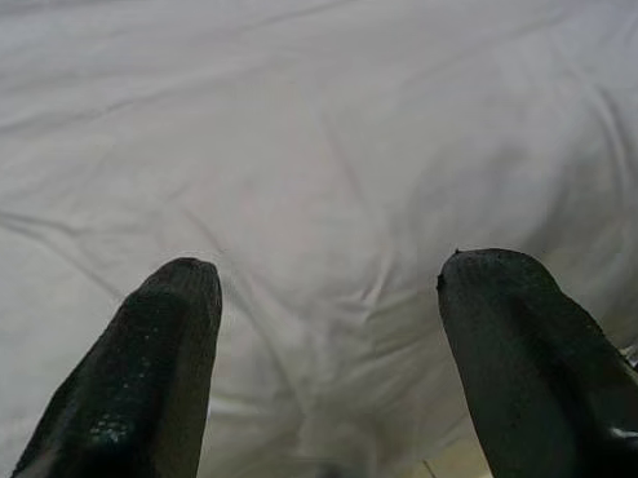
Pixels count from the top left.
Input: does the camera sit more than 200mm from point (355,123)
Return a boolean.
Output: true
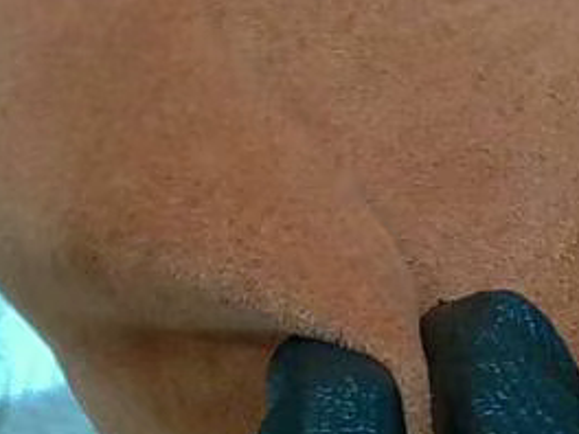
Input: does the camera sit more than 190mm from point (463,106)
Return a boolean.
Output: false
